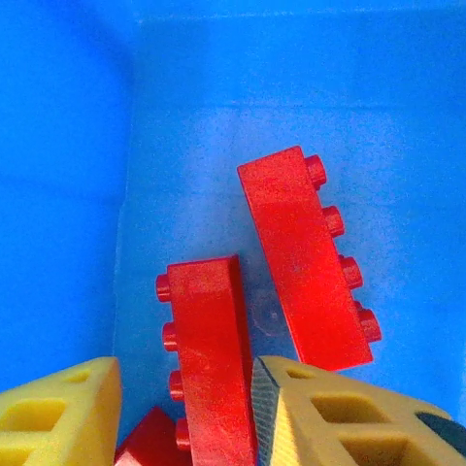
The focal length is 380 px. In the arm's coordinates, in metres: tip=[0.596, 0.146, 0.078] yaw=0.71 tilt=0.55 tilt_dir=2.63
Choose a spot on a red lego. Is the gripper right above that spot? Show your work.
Red lego: at (333, 330)
Spot straight below the gripper: (201, 356)
Error right in the image ~ 0.038 m
Error up in the image ~ 0.008 m
Image right, in the arm's axes = (cos(yaw), sin(yaw)) = (cos(0.71), sin(0.71)) = (0.758, 0.652)
Image up, in the arm's axes = (-sin(yaw), cos(yaw)) = (-0.652, 0.758)
Move = error right * image right + error up * image up = 0.038 * (0.758, 0.652) + 0.008 * (-0.652, 0.758) = (0.024, 0.031) m
Goal = tip + move = (0.596, 0.146) + (0.024, 0.031) = (0.620, 0.177) m
Length of the move = sqrt(0.024**2 + 0.031**2) = 0.039 m
Lined up (within 0.02 m)? 0.039 >= 0.02, so no
